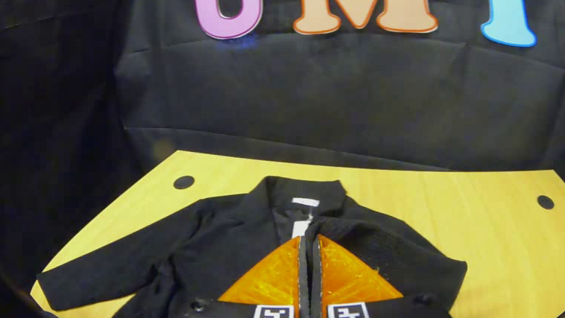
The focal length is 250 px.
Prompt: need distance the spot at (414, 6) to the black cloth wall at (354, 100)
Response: about 32.5 centimetres

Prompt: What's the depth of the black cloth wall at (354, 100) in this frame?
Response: about 60.5 centimetres

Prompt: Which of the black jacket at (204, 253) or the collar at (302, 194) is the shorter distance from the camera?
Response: the black jacket

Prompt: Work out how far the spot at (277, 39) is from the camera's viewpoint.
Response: about 59.5 centimetres

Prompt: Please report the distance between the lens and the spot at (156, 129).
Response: about 94.2 centimetres

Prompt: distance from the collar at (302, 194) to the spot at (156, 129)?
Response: about 77.6 centimetres

